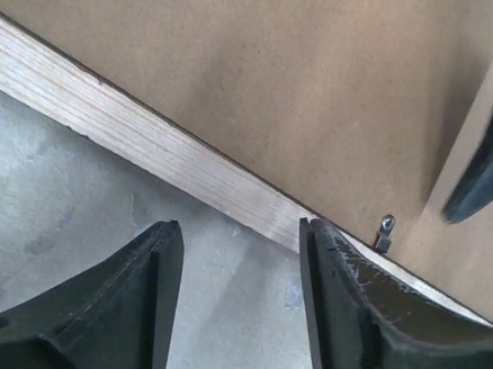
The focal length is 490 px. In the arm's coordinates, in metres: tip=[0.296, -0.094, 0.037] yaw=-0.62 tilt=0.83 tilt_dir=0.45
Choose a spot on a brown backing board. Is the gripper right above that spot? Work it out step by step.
Brown backing board: at (292, 5)
Where the gripper would land: (217, 215)
Gap right in the image: about 0.028 m
Gap up in the image: about 0.072 m
Image right, in the arm's axes = (cos(yaw), sin(yaw)) = (cos(-0.62), sin(-0.62)) = (0.814, -0.581)
Image up, in the arm's axes = (-sin(yaw), cos(yaw)) = (0.581, 0.814)
Move = gap right * image right + gap up * image up = 0.028 * (0.814, -0.581) + 0.072 * (0.581, 0.814) = (0.065, 0.042) m
Goal = tip + move = (0.296, -0.094) + (0.065, 0.042) = (0.361, -0.052) m
Length of the move = sqrt(0.065^2 + 0.042^2) = 0.077 m
Lined up (within 0.02 m)? 0.077 >= 0.02, so no
